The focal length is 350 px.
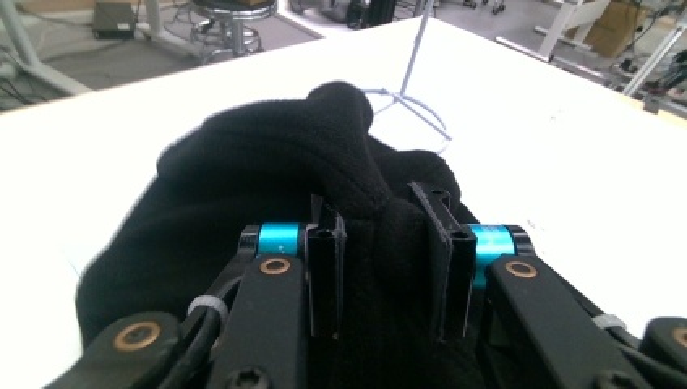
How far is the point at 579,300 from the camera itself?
6.6 centimetres

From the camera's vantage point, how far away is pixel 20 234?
8.93 inches

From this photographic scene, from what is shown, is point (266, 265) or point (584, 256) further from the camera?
point (584, 256)

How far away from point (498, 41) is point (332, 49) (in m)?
2.743

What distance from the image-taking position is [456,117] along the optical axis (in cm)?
41.7

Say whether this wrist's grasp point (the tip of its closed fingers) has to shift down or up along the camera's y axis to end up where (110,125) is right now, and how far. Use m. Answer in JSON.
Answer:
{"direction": "up", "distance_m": 0.071}

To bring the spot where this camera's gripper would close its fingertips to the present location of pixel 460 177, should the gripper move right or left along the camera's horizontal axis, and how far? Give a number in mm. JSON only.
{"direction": "right", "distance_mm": 101}

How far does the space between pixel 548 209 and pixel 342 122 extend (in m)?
0.280

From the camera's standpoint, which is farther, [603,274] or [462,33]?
[462,33]

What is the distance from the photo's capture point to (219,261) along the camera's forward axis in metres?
0.122

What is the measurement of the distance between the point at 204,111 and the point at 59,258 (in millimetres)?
192

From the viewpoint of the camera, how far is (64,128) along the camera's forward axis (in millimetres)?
308

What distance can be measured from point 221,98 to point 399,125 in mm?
196

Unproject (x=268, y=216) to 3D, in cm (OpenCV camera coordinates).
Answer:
(-2.6, 0.7, 12.1)

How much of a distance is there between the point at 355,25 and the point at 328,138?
2.541m

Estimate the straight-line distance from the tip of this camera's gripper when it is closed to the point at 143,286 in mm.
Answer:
81

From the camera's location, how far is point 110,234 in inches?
9.29

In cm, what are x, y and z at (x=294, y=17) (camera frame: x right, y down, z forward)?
(-33.5, -119.9, 236.5)

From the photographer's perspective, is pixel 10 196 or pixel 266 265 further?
pixel 10 196

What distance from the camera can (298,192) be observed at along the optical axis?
11.4 centimetres

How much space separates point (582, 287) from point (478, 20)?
345.1 centimetres

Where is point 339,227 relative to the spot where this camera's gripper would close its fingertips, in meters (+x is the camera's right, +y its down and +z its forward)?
(-0.011, 0.000, -0.030)

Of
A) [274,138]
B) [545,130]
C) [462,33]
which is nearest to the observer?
[274,138]

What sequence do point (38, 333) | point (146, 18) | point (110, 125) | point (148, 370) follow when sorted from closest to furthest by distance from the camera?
1. point (148, 370)
2. point (38, 333)
3. point (110, 125)
4. point (146, 18)

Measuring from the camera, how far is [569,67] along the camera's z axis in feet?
7.769

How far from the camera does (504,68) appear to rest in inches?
22.00

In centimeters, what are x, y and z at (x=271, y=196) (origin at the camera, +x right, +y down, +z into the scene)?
(-2.5, 0.1, 11.9)
